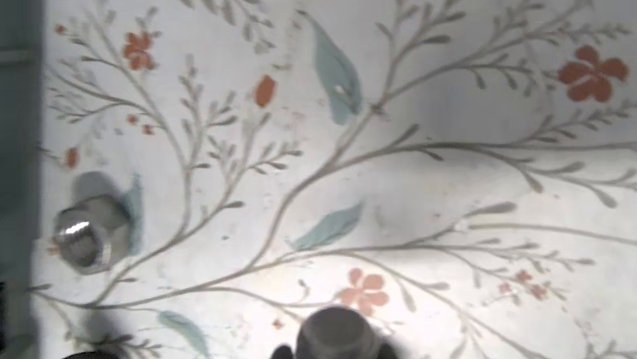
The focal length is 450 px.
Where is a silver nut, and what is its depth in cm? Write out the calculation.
Location: (94, 228)
Edges: (59, 252), (129, 219)
Apparent size = √((129 - 59)² + (252 - 219)²) = 77 px
True size ≈ 2.8 cm
Depth = focal length × true size / apparent size = 450 × 2.8 / 77 = 16.4 cm
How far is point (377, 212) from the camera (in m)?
0.140
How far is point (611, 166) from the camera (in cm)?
11.9
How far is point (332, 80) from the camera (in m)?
0.136
